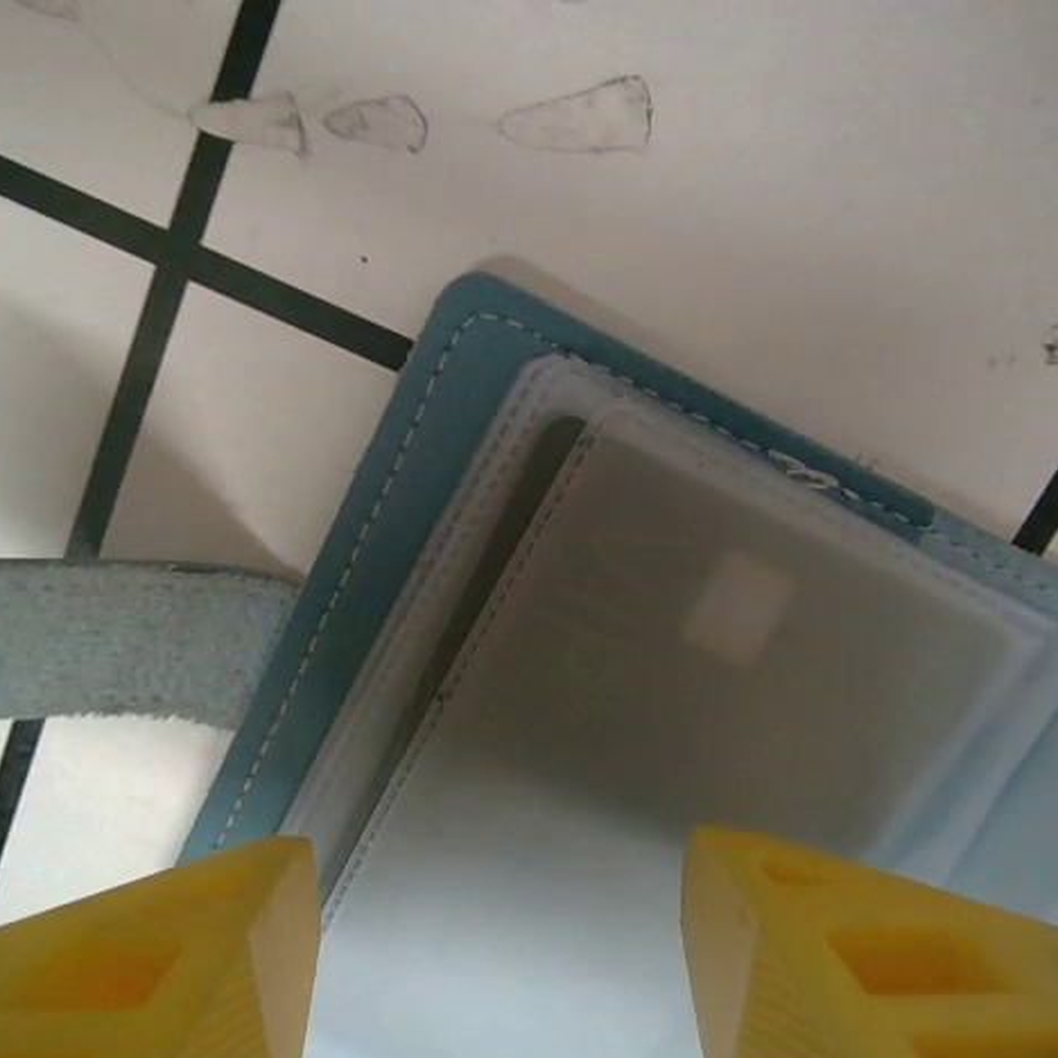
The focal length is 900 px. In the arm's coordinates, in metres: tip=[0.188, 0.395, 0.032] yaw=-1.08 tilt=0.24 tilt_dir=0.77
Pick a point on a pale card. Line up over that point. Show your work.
Pale card: at (661, 679)
Where the gripper would land: (504, 821)
Gap right in the image ≈ 0.017 m
Gap up in the image ≈ 0.018 m
Image right, in the arm's axes = (cos(yaw), sin(yaw)) = (cos(-1.08), sin(-1.08)) = (0.471, -0.882)
Image up, in the arm's axes = (-sin(yaw), cos(yaw)) = (0.882, 0.471)
Move = gap right × image right + gap up × image up = 0.017 × (0.471, -0.882) + 0.018 × (0.882, 0.471) = (0.024, -0.007) m
Target = tip + move = (0.188, 0.395) + (0.024, -0.007) = (0.212, 0.388) m
Distance to move = √(0.024² + (-0.007)²) = 0.025 m
Already lined up (within 0.02 m)? 0.025 ≥ 0.02, so no
